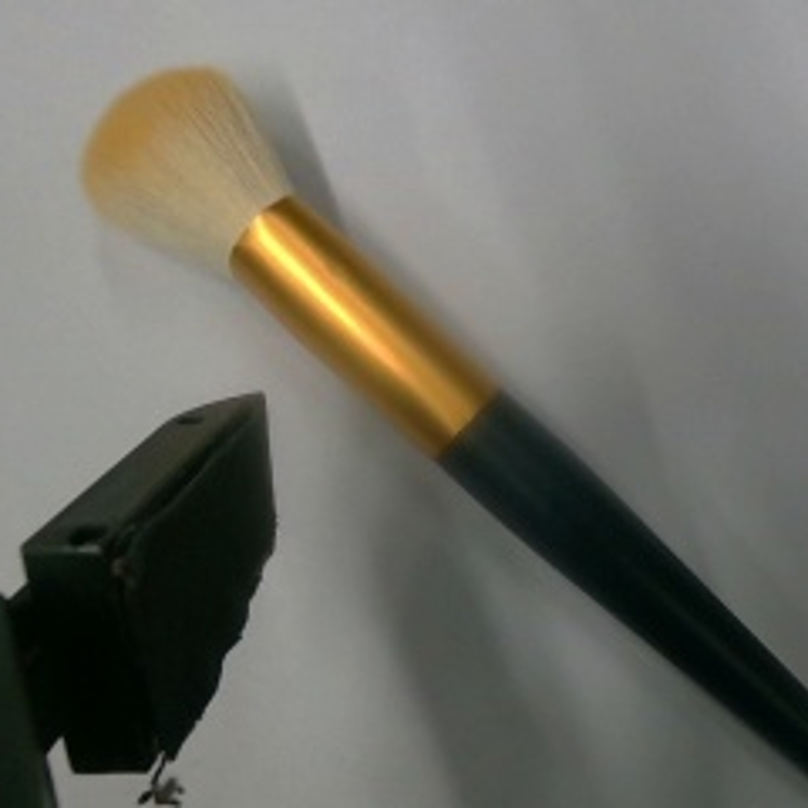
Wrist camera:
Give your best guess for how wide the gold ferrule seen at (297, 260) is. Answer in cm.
1.6 centimetres
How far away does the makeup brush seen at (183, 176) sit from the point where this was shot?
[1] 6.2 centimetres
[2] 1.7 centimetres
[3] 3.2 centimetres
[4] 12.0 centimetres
4
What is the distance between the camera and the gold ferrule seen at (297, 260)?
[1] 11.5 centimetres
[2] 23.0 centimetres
1
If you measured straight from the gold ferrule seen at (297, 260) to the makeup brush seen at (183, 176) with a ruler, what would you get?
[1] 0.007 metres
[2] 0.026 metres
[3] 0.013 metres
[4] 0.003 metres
2
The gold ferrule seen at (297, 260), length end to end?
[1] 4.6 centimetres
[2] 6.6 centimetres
1
